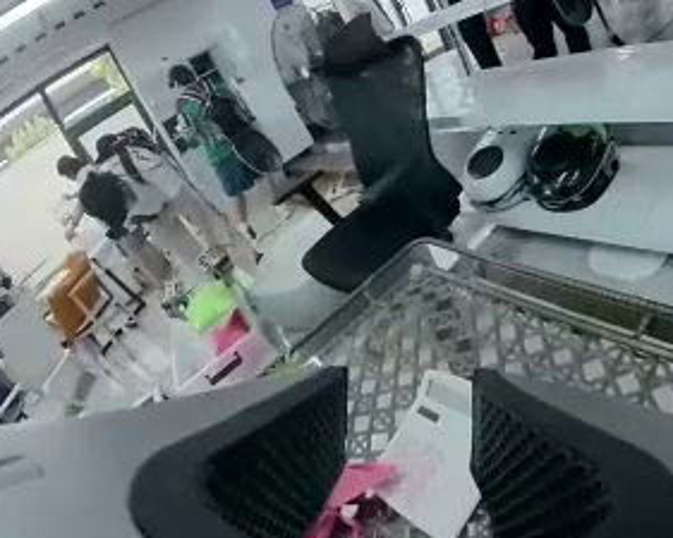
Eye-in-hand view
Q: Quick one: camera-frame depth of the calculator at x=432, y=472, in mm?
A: Depth: 344 millimetres.
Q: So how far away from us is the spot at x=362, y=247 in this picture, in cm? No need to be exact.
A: Maybe 128 centimetres.
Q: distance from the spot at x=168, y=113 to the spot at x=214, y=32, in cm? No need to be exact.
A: I get 110 centimetres.
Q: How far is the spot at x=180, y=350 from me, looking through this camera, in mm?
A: It's 1814 millimetres away.
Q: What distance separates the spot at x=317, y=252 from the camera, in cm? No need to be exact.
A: Approximately 142 centimetres.
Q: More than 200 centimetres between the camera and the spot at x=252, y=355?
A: No.
